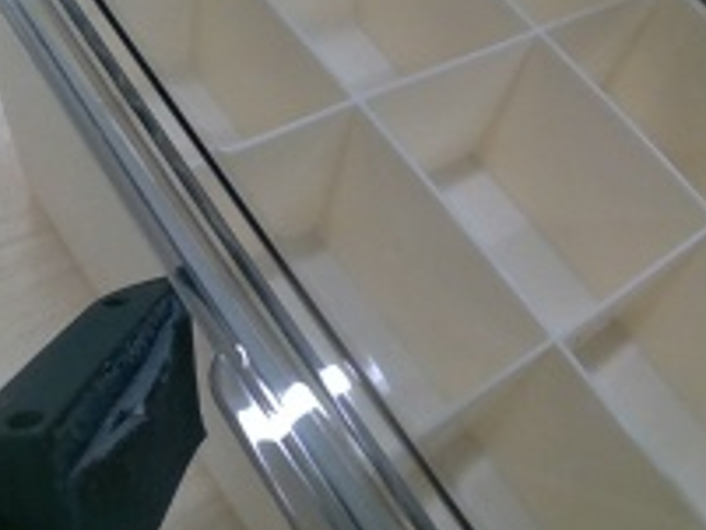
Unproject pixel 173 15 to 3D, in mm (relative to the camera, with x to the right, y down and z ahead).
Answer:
(-44, -62, 192)

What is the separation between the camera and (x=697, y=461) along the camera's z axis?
0.186 m

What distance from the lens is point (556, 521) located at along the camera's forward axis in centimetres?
15.9

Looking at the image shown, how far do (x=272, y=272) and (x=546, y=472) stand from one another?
96 mm

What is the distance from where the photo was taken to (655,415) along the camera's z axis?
19.1 centimetres

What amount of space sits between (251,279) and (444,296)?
82 millimetres

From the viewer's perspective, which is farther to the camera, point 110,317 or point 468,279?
point 468,279

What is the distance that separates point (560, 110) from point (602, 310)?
0.212 ft

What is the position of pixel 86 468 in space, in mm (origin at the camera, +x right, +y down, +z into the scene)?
(-23, 18, 67)

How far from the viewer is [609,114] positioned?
179 millimetres

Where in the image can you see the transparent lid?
(700, 166)

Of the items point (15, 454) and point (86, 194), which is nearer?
point (15, 454)

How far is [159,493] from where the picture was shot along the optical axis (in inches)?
3.30

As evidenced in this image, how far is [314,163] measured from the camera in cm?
16.3

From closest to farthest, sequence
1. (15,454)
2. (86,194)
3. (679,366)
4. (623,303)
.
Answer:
1. (15,454)
2. (86,194)
3. (623,303)
4. (679,366)

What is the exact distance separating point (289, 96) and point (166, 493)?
112mm

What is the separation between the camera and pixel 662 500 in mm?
131

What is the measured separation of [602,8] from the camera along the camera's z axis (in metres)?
0.196
